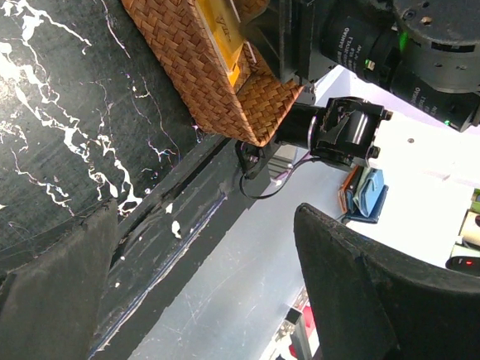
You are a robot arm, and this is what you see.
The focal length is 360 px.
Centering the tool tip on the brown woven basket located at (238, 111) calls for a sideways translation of 2.9 cm to the right.
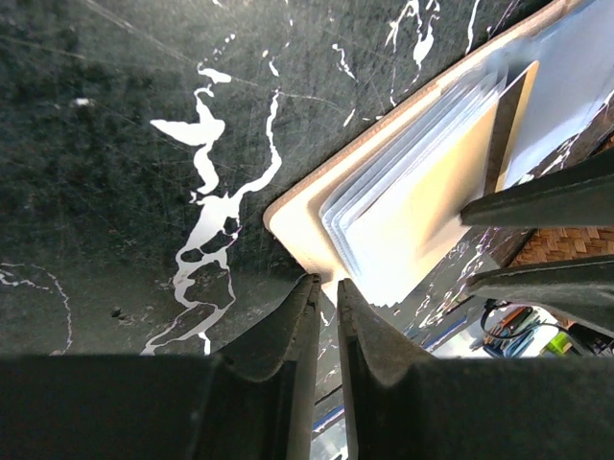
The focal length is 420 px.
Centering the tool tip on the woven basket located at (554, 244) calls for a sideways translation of 19.2 cm to the right.
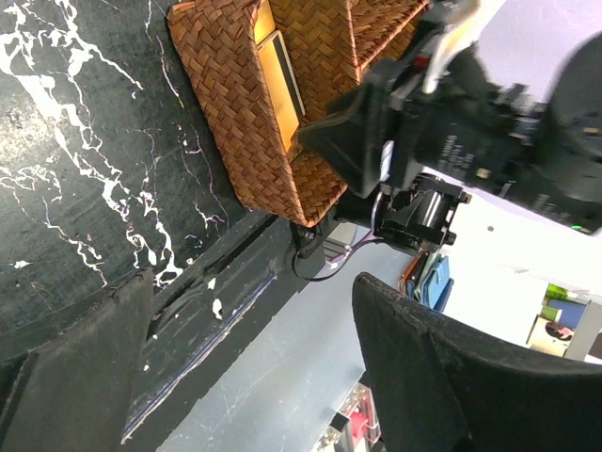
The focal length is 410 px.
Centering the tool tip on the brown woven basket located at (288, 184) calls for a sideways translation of 2.7 cm to the right.
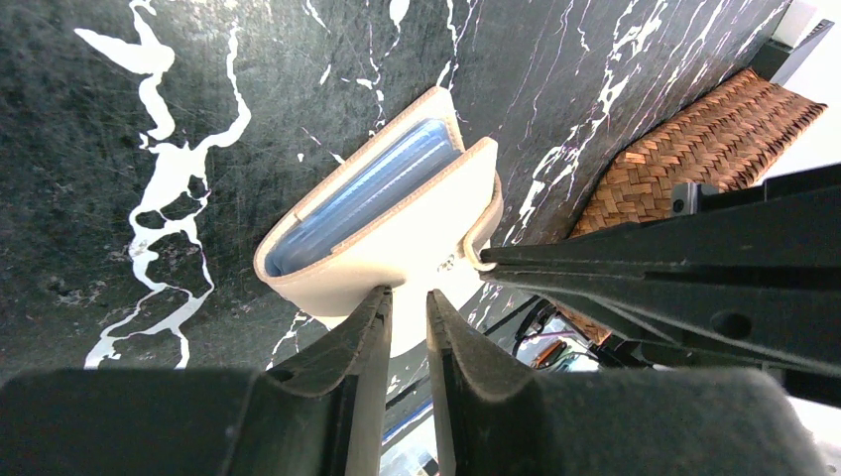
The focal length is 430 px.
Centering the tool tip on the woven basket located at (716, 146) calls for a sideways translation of 23.4 cm to the right.
